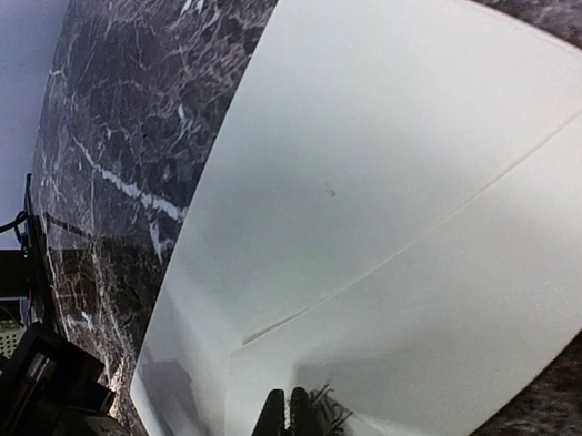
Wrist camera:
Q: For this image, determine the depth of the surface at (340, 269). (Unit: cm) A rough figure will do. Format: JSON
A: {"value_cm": 9}
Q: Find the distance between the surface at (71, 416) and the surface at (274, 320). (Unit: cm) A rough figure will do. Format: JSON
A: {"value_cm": 8}
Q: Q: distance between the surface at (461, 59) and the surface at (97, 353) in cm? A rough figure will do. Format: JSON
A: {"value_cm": 27}
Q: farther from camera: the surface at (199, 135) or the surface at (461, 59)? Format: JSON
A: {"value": "surface at (199, 135)"}
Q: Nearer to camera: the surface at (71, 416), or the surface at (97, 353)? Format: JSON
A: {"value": "surface at (71, 416)"}
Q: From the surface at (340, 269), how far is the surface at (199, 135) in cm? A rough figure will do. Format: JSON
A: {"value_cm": 8}
